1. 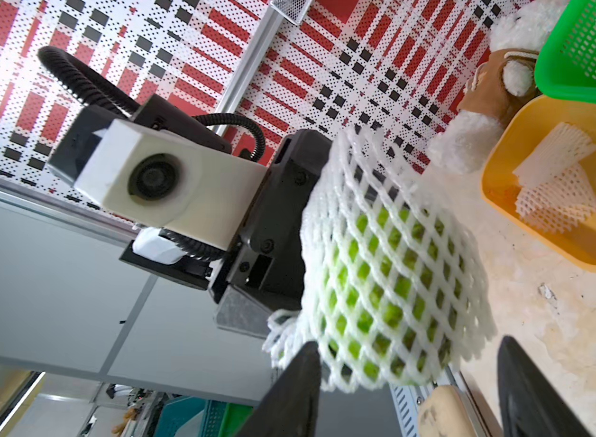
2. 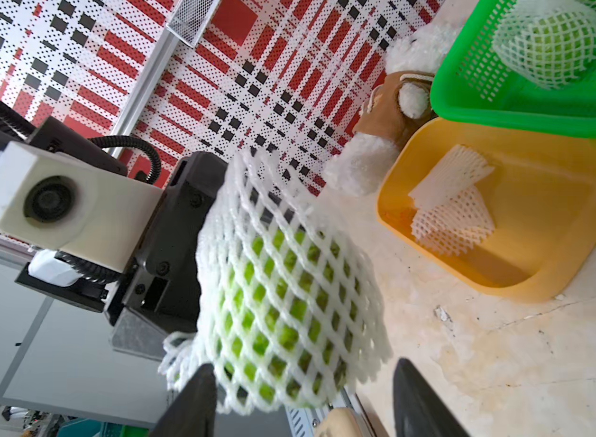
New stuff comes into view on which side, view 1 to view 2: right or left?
right
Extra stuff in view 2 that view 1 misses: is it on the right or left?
right
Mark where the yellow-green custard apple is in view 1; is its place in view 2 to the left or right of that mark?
left
